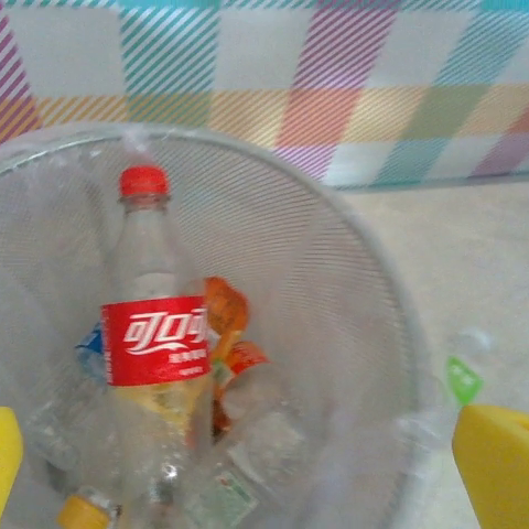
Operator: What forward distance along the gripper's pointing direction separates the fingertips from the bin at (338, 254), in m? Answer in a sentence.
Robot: The gripper's remaining advance to be level with the bin at (338, 254) is 0.165 m.
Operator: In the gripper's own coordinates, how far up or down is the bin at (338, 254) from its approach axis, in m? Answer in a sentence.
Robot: The up/down move of the end effector in its own frame that lines it up with the bin at (338, 254) is 0.034 m down.
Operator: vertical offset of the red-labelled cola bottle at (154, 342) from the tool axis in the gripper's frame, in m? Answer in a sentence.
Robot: The gripper's vertical error to the red-labelled cola bottle at (154, 342), expressed in its own frame, is 0.065 m down.
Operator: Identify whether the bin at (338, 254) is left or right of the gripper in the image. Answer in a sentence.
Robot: In this image, the bin at (338, 254) sits on the gripper's right.
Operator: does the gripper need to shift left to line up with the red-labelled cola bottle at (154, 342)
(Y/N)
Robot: Y
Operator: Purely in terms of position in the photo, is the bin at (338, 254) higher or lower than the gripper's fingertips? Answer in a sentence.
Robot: The bin at (338, 254) is higher in the photo.
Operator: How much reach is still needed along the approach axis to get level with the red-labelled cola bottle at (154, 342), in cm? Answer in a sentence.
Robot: To be level with the red-labelled cola bottle at (154, 342), the gripper must still advance 12.2 cm.
